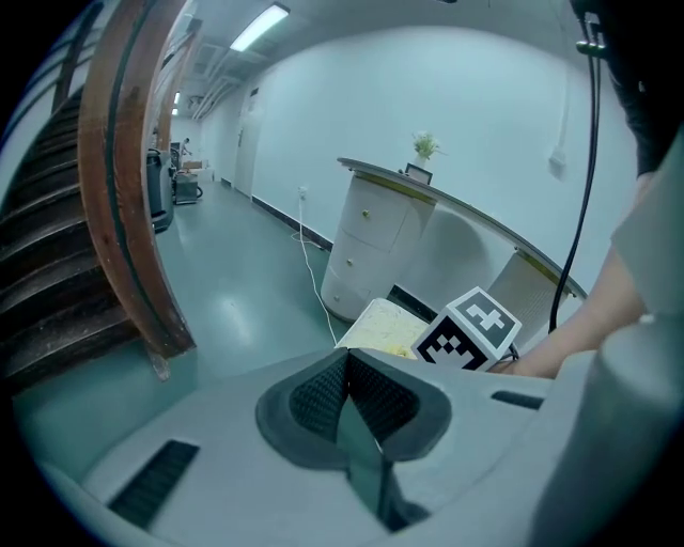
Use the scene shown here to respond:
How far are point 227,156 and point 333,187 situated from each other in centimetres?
335.1

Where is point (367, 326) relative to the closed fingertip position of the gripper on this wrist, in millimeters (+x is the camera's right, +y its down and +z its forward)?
(44, 71, 236)

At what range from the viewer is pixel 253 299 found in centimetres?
81.6

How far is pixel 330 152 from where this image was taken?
1.214 metres

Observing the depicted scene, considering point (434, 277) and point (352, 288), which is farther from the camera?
point (434, 277)

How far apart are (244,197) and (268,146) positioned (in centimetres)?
99.7

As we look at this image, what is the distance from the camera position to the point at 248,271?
979 mm

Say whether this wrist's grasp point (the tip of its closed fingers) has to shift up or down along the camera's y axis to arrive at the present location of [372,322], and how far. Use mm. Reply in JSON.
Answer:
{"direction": "down", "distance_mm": 66}

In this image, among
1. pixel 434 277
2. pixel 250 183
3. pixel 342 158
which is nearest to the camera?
pixel 342 158

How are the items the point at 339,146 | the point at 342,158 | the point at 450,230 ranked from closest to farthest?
1. the point at 342,158
2. the point at 450,230
3. the point at 339,146

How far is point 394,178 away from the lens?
446mm

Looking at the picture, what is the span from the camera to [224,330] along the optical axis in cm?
61.1

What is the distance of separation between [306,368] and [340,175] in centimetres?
143.9

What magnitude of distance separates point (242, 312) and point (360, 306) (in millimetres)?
608

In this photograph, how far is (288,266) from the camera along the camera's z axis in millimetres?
1151

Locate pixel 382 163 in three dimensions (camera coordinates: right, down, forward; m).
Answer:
(0.274, -0.768, 1.009)

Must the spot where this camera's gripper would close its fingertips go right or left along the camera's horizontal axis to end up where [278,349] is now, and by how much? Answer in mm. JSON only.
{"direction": "left", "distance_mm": 295}

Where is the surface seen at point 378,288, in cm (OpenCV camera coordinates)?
(16.8, 8.6, 75.3)

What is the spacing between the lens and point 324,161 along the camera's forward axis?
1.280 meters

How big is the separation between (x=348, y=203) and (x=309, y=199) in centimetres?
104.4

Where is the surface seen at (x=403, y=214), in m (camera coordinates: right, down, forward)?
(0.216, -0.206, 0.544)

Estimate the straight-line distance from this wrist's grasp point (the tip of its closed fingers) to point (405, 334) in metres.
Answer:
0.294

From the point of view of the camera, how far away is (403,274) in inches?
44.17

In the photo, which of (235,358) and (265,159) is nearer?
(235,358)

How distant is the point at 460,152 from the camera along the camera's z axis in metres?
0.697

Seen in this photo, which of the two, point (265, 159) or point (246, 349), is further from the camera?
point (265, 159)

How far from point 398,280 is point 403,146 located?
947 mm
